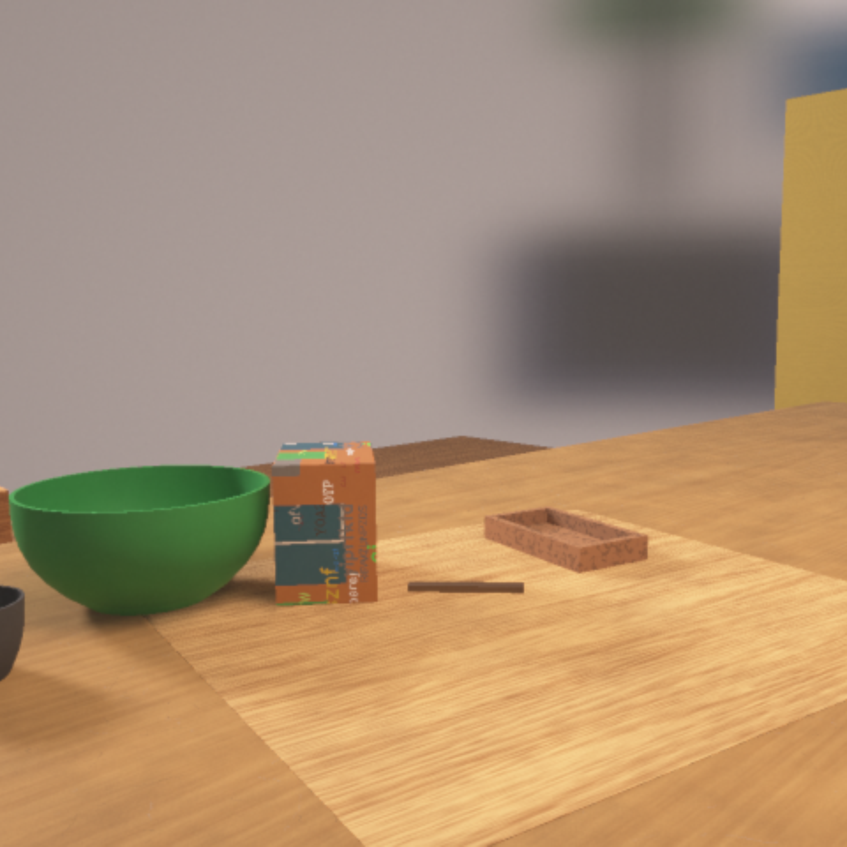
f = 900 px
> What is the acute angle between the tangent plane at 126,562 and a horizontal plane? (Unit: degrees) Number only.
73
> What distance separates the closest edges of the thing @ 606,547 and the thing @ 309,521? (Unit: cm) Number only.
9.7
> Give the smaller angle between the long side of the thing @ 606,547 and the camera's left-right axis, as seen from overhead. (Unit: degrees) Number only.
60
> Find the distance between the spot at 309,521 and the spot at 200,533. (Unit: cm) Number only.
6.2
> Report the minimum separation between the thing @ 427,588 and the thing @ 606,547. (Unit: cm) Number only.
4.8
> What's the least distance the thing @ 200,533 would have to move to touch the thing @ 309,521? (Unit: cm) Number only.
0.4
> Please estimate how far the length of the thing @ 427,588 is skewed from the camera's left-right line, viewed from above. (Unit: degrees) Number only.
5
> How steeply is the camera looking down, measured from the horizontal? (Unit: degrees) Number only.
7
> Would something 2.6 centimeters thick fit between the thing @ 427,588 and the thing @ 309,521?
No
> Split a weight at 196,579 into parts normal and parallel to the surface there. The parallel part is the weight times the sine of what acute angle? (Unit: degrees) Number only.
53
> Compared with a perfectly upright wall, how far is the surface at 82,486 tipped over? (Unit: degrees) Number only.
2
